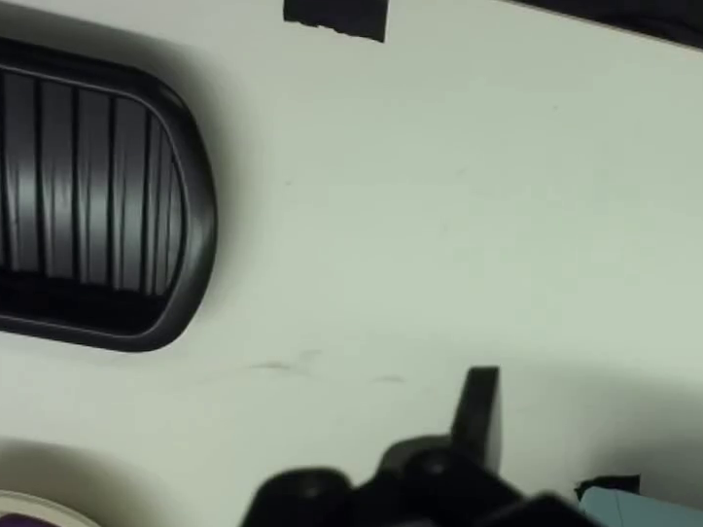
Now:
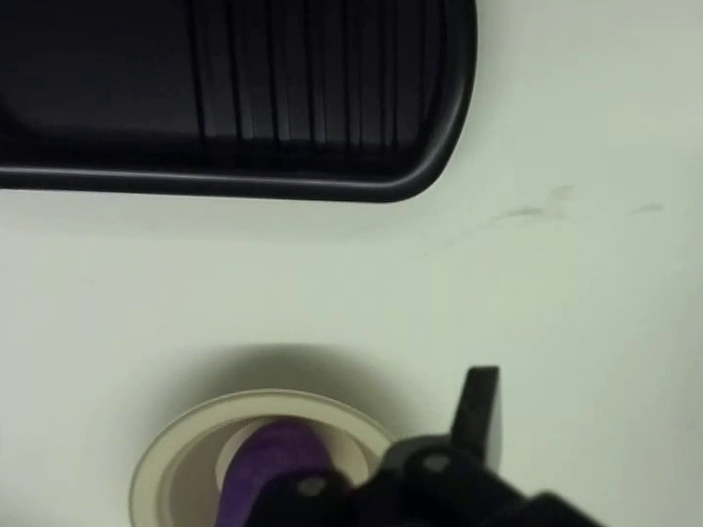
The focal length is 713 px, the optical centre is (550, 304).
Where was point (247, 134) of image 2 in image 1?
[15, 268]
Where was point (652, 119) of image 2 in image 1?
[396, 307]
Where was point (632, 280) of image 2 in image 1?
[373, 436]
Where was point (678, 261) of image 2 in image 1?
[417, 426]
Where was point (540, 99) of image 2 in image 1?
[291, 277]
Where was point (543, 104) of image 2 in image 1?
[294, 281]
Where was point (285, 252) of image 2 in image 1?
[45, 368]
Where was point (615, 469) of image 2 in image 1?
out of view
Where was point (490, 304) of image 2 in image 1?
[238, 437]
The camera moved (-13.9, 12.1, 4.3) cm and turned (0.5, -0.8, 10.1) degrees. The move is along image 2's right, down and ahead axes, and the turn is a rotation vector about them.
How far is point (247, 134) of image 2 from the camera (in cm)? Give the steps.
Same point in image 1: (15, 268)
Lens distortion: small
Corrected for the turn = (15, 268) rotated by (-0.5, 0.8, -10.1) degrees = (33, 367)
Shift in y = 367 - 134 = 233 px
Pixels from centre = 367 - 304 = 63 px
Depth = (focal length * move down - pixels from centre * move ahead) / shift = (713 * 12.1 - 63 * 4.3) / 233 = (8627.3 - 270.9) / 233 = 8356.4 / 233 = 35.9 cm
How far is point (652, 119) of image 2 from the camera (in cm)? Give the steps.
Same point in image 1: (396, 307)
Lens distortion: small
Corrected for the turn = (396, 307) rotated by (-0.5, 0.8, -10.1) degrees = (410, 339)
Shift in x = 410 - 652 = -242 px
Pixels from centre = 410 - 550 = -140 px
Depth = (focal length * move right - pixels from centre * move ahead) / shift = (713 * (-13.9) - (-140) * 4.3) / (-242) = (-9910.7 - (-602)) / (-242) = -9308.7 / (-242) = 38.5 cm
